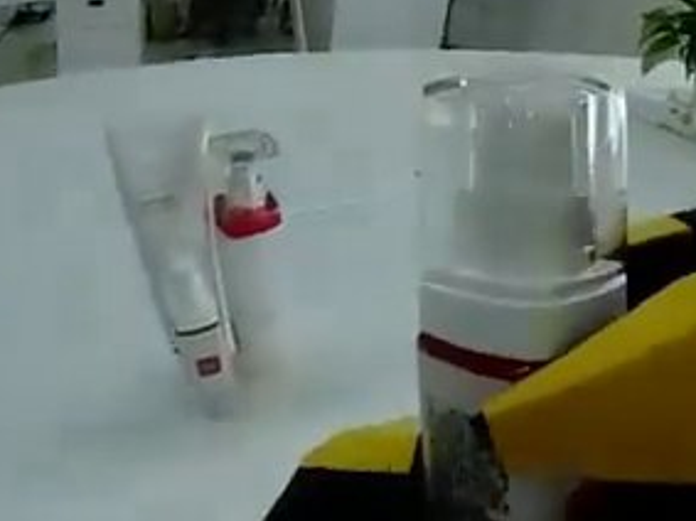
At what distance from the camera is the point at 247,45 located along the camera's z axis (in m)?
3.106

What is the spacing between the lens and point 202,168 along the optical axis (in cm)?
28.8

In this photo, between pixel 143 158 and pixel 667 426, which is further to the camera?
pixel 143 158

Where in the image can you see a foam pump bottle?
(515,369)

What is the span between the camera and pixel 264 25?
3.197 meters

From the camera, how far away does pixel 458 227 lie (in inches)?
2.96

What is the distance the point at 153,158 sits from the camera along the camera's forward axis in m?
0.268

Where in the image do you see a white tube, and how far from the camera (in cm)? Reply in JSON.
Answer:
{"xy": [175, 256], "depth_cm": 29.7}

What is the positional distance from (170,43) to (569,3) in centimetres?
255.6

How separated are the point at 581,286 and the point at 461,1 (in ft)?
12.517

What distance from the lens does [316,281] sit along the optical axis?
0.452m

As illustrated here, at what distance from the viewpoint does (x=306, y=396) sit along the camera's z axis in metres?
0.354

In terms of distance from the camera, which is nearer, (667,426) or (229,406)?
(667,426)

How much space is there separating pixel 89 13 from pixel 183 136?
212.3cm

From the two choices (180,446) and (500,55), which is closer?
(180,446)

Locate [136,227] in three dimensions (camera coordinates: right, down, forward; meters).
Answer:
(-0.126, -0.014, 0.287)

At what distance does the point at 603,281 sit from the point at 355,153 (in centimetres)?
60.5

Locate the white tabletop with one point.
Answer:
(23, 296)

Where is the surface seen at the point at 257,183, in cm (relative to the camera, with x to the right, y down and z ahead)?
(-5.4, -4.3, 29.9)

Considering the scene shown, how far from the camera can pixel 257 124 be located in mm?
717

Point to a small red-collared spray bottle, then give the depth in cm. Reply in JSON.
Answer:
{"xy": [247, 234], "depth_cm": 30.0}
